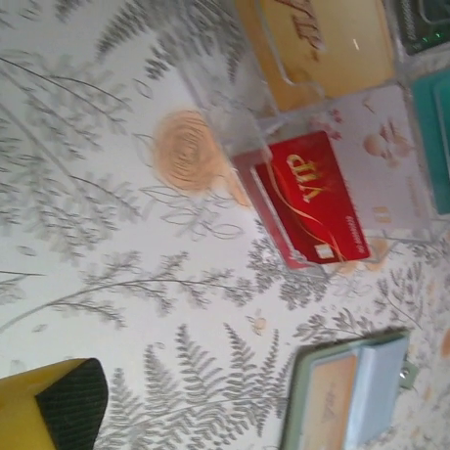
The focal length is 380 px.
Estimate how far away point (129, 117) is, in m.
0.169
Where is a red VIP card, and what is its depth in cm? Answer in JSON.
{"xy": [302, 180], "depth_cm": 20.2}
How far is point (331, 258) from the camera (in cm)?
23.5
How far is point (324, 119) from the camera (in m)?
0.189
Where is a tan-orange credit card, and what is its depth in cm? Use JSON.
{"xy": [333, 44], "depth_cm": 16.4}
